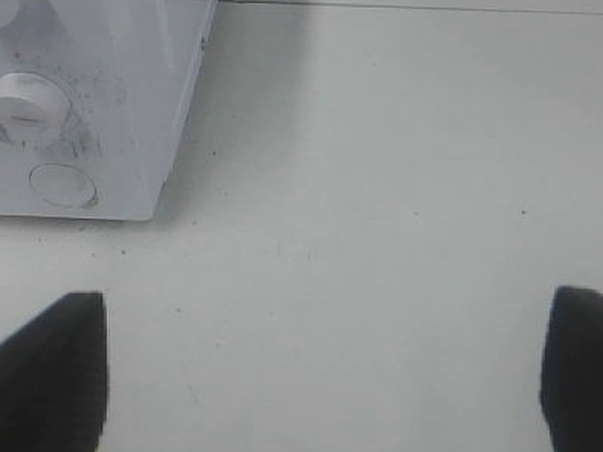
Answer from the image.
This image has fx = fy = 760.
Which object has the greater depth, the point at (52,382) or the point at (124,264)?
point at (124,264)
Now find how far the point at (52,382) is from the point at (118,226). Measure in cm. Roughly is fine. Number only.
38
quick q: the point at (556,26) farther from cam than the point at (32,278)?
yep
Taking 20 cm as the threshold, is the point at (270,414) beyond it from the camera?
yep
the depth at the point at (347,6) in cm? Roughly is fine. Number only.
60
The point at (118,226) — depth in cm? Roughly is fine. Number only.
47
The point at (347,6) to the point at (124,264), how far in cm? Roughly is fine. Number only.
29
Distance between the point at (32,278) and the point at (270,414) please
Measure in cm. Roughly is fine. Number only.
16
